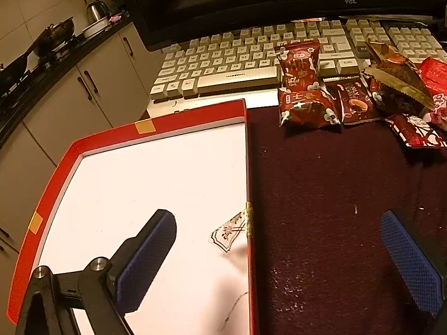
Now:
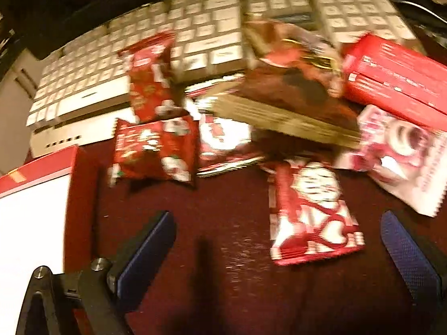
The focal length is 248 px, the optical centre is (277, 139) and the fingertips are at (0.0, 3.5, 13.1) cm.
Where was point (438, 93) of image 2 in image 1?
out of view
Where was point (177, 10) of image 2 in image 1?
[301, 32]
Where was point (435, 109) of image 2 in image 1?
out of view
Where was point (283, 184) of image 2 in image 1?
[401, 121]
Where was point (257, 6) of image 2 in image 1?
[358, 38]
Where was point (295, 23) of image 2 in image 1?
[393, 47]
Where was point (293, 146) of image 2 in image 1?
[400, 108]
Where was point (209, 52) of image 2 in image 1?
[336, 60]
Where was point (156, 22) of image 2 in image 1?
[287, 37]
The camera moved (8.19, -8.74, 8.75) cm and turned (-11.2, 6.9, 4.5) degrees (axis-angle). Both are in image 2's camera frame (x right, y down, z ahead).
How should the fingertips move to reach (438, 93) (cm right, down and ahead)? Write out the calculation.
Match in image 1: out of view, so can't triangulate
Estimated depth: about 13.8 cm
Right of the camera: about 10.7 cm
Down from the camera: about -3.1 cm
Offset = (right, down, depth) - fingertips = (10.7, -3.1, 13.8) - (0.0, 3.5, 13.1) = (10.7, -6.6, 0.7) cm
Between the fingers? no
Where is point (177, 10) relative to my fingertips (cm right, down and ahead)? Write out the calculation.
Match in image 1: (301, 32)
Lens distortion: too large to triangulate
Estimated depth: about 20.9 cm
Right of the camera: about -10.0 cm
Down from the camera: about -12.9 cm
Offset = (right, down, depth) - fingertips = (-10.0, -12.9, 20.9) - (0.0, 3.5, 13.1) = (-10.0, -16.4, 7.8) cm
Between the fingers? no
